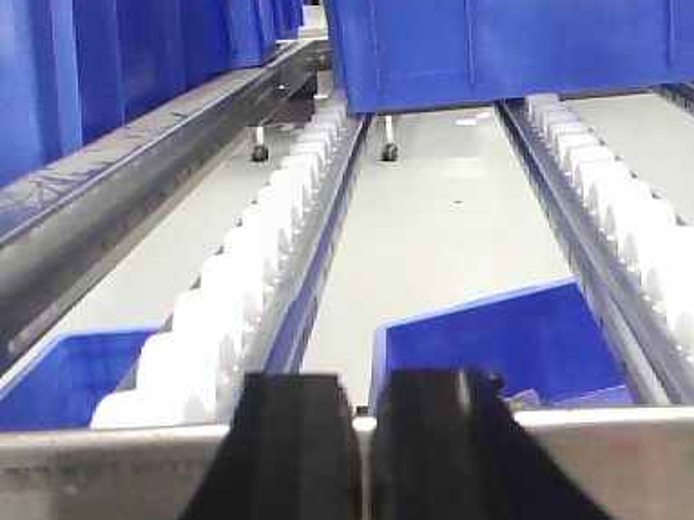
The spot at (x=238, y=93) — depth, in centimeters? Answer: It's roughly 74.8 centimeters from the lens.
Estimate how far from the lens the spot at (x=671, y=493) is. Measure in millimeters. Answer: The spot at (x=671, y=493) sits about 166 millimeters away.
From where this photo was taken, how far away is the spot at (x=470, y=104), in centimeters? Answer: It's 66.8 centimeters away.
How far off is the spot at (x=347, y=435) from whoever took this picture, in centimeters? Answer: The spot at (x=347, y=435) sits about 10.0 centimeters away.
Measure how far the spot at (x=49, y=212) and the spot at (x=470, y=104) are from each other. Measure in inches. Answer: It's about 15.1 inches.
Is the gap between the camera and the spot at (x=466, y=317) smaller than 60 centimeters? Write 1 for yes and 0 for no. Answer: 0
